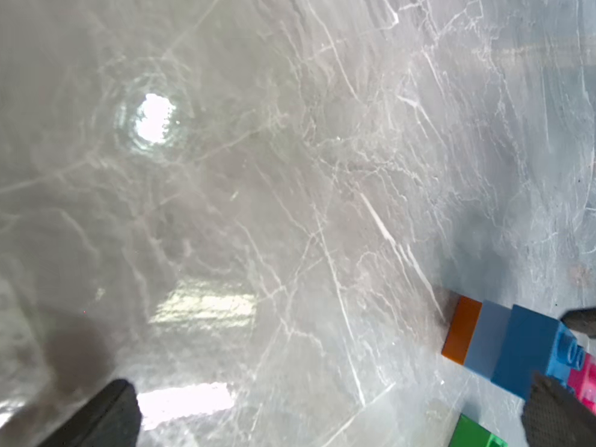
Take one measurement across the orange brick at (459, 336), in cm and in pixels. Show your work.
Actual span ≈ 3.1 cm
Edges: (452, 359), (471, 299)
Span in pixels = sqrt((471 - 452)^2 + (359 - 299)^2) = 63 px
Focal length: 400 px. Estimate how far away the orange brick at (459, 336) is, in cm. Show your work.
Depth = focal length * actual span / span in pixels = 400 * 3.1 / 63 = 19.7 cm
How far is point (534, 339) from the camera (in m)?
0.167
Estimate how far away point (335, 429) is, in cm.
16.3
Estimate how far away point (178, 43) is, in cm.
10.4
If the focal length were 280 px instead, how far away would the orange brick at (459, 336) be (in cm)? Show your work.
Depth = focal length * actual span / span in pixels = 280 * 3.1 / 63 = 13.8 cm
